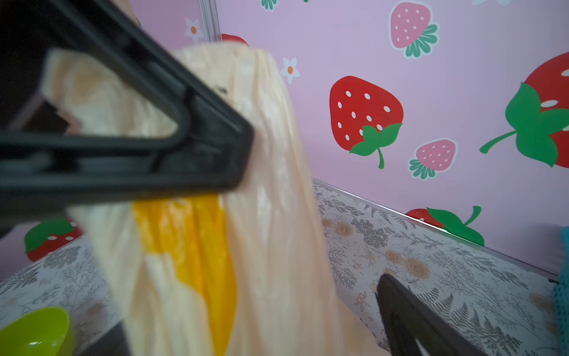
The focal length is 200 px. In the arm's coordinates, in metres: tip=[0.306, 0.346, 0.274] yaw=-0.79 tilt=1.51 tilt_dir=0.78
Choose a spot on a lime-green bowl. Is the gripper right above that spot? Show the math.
Lime-green bowl: pixel (54, 336)
Where the gripper would land: (279, 286)
Error right in the image ≈ -0.342 m
Error up in the image ≈ 0.087 m (measured parallel to the ground, though from here the point appears below the landing spot)
Image right, in the arm's axes = (cos(yaw), sin(yaw)) = (cos(-0.79), sin(-0.79)) = (0.704, -0.710)
Image up, in the arm's axes = (-sin(yaw), cos(yaw)) = (0.710, 0.704)
Move = error right * image right + error up * image up = -0.342 * (0.704, -0.710) + 0.087 * (0.710, 0.704) = (-0.179, 0.304) m
New position = tip + move = (0.306, 0.346) + (-0.179, 0.304) = (0.127, 0.650) m
Distance to move = sqrt((-0.179)^2 + 0.304^2) = 0.353 m
Lined up (within 0.02 m)? 0.353 >= 0.02, so no
